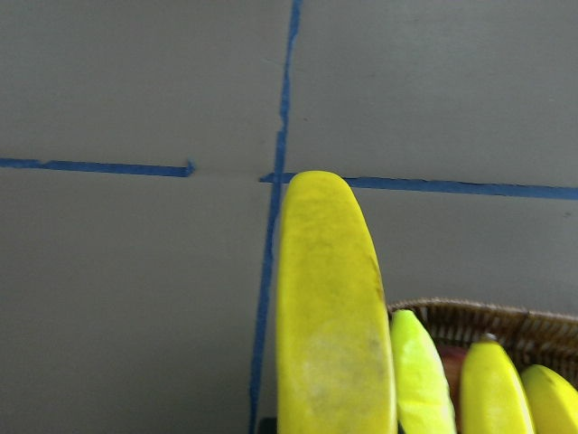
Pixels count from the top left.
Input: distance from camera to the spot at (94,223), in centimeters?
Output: approx. 43.1 centimeters
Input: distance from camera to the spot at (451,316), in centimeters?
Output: approx. 30.6 centimeters
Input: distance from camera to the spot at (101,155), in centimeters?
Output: approx. 44.1 centimeters
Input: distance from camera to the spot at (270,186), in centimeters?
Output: approx. 39.5 centimeters
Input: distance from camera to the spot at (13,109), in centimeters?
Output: approx. 47.6 centimeters
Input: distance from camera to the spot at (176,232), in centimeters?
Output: approx. 40.9 centimeters
